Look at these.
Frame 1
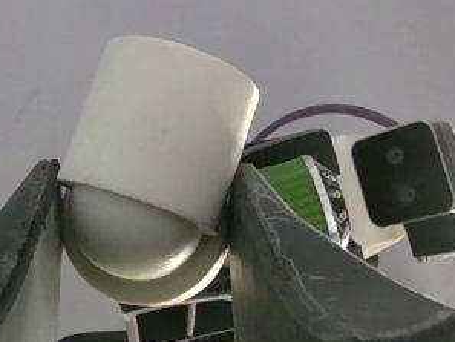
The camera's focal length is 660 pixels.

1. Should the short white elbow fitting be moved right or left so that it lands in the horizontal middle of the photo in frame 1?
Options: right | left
right
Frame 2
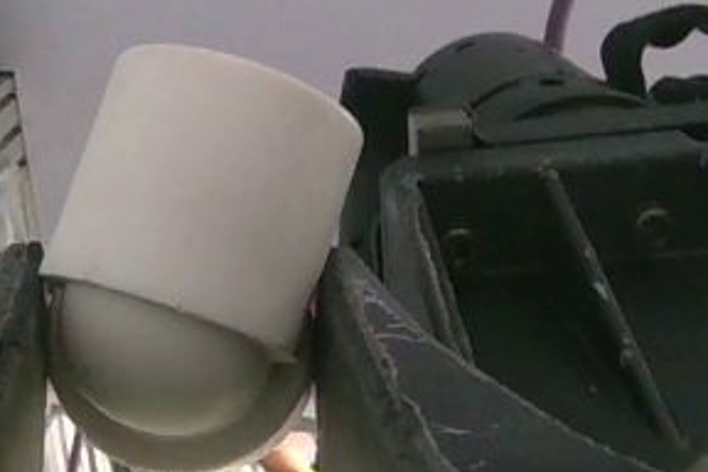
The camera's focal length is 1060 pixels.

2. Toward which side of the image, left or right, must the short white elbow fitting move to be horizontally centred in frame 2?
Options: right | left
right
